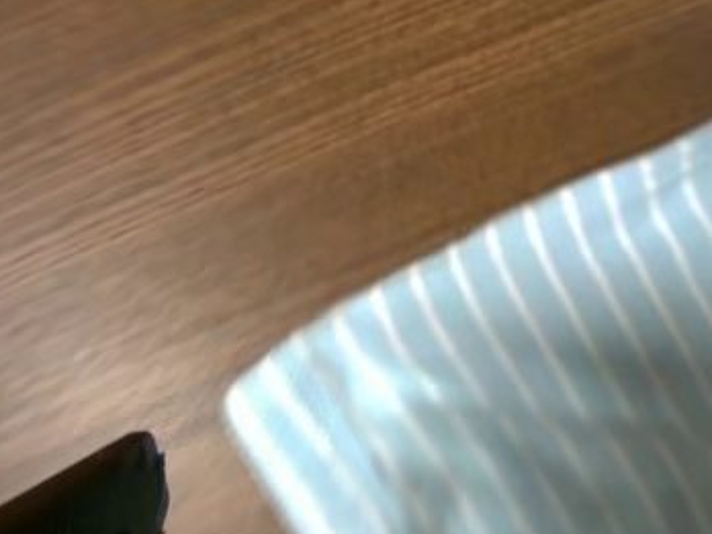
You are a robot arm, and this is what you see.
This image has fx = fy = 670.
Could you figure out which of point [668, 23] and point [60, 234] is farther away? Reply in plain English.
Of point [668, 23] and point [60, 234], the one farther from the camera is point [60, 234].

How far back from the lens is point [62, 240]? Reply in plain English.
The camera sees point [62, 240] at a depth of 19.0 centimetres.

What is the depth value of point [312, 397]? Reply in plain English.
In this image, the depth of point [312, 397] is roughly 17.7 centimetres.

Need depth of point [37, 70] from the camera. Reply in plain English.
Point [37, 70] has a depth from the camera of 19.3 centimetres.

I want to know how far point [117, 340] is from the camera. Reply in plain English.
From the lens, point [117, 340] is about 18.7 centimetres away.

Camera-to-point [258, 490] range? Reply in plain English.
The camera is separated from point [258, 490] by 17.9 centimetres.

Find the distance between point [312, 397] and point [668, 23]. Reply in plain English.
Point [312, 397] and point [668, 23] sit about 13.5 centimetres from each other.

